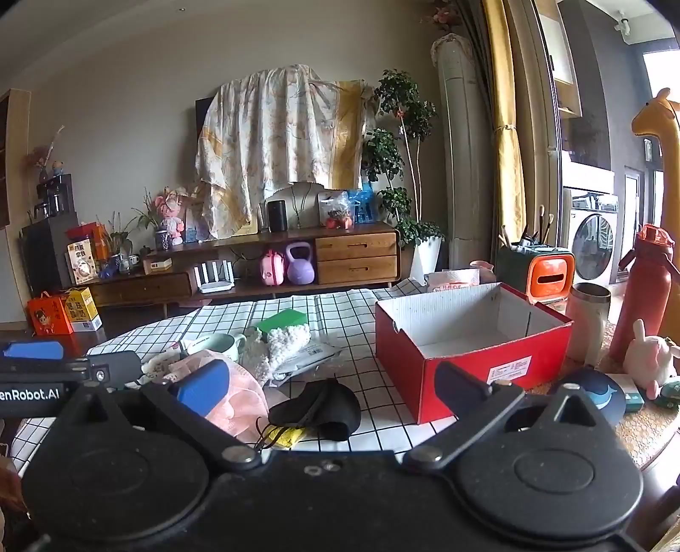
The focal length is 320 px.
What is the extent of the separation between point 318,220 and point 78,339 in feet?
6.27

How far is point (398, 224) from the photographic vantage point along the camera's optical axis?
6.121 feet

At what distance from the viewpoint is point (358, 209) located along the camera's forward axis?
2.05 meters

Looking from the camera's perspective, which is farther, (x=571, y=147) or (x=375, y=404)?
(x=571, y=147)

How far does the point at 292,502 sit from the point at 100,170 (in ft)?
8.85

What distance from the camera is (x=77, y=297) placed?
1.66 m

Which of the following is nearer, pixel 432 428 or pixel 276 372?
pixel 432 428

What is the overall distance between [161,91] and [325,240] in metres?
1.65

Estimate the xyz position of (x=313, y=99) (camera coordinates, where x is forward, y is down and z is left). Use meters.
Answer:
(1.744, -1.189, 0.128)

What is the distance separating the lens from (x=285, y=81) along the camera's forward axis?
1.67 meters

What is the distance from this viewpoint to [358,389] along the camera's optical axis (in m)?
0.46

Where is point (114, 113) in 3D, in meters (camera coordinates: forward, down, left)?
(1.691, -1.333, 1.673)

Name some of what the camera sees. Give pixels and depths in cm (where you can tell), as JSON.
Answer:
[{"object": "pink puff", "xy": [238, 399], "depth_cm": 35.4}, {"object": "small pink plush rabbit", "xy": [650, 357]}, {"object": "black fabric pouch", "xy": [319, 408], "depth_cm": 37.1}, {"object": "red drinking bottle", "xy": [642, 293]}]

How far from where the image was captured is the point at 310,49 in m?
1.68

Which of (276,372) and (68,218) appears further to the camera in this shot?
(68,218)

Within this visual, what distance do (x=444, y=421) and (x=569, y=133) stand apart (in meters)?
2.22

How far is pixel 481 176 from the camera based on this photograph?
5.413ft

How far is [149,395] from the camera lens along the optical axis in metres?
0.08
